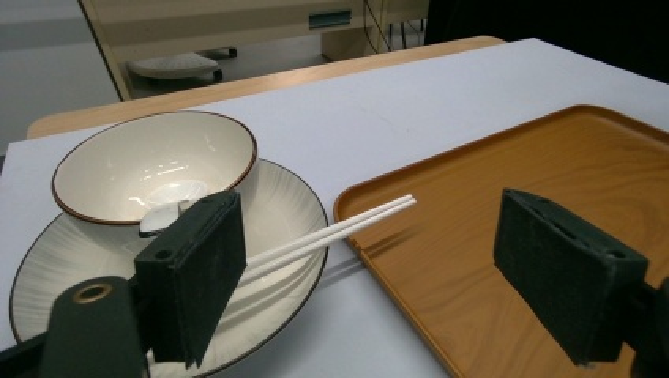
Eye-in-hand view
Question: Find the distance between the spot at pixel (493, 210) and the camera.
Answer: 28.0 centimetres

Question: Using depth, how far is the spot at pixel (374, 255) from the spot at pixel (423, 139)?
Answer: 17.0 centimetres

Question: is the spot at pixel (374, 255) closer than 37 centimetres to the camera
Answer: Yes

